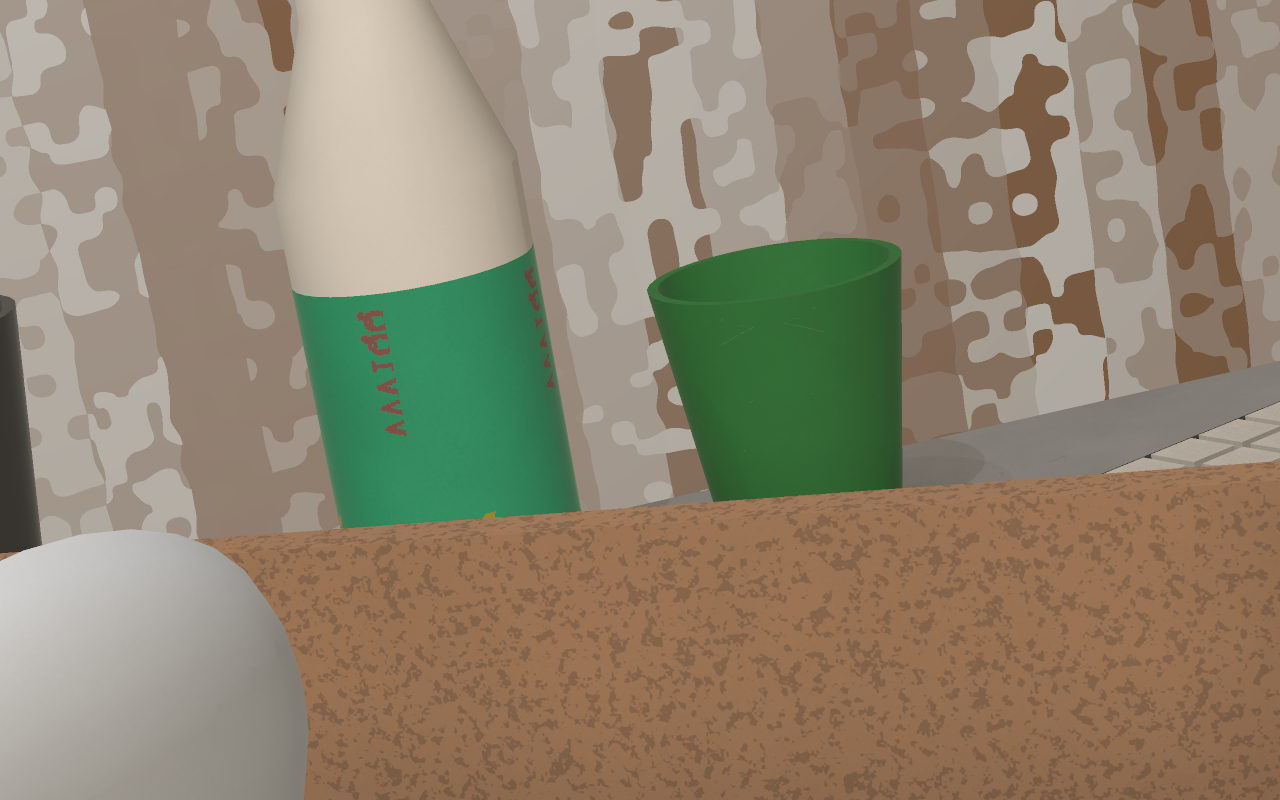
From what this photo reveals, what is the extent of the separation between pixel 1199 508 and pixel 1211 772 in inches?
2.19

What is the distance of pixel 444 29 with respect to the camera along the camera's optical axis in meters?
0.632

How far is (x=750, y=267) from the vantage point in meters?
0.773

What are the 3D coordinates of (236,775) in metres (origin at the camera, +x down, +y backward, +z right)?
(0.052, -0.362, -0.055)

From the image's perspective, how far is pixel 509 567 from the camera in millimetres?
557

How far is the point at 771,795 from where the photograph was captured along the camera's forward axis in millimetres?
555

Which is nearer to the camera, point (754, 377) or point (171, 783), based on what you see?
point (171, 783)

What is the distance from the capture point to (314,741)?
1.912 feet

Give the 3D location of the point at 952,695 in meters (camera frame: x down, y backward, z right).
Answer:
(0.060, -0.537, 0.064)

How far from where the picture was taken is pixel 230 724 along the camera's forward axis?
1.182 feet

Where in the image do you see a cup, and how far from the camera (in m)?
(789, 365), 0.714 m

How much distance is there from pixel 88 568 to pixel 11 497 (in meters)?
0.378

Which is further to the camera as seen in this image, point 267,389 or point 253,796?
point 267,389

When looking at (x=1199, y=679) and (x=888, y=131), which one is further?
(x=888, y=131)

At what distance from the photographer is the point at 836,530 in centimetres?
53.4

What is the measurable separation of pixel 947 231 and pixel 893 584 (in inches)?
23.81

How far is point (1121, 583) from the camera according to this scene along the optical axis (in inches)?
20.49

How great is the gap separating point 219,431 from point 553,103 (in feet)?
0.624
